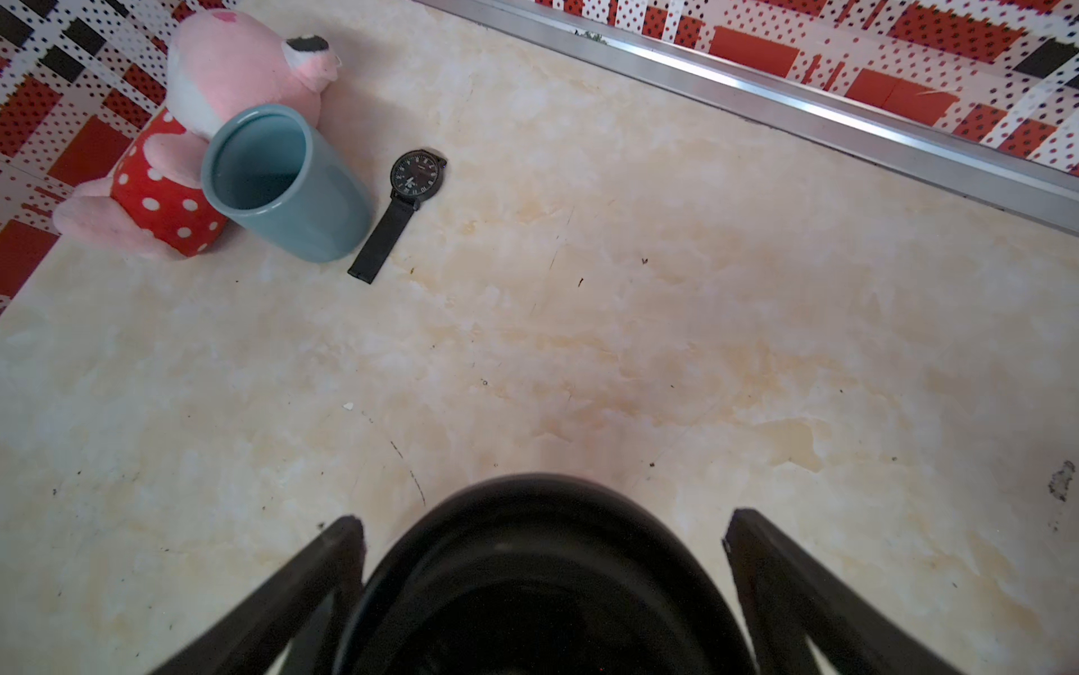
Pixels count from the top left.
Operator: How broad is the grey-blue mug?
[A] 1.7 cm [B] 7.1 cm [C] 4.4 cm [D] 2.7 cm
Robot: B
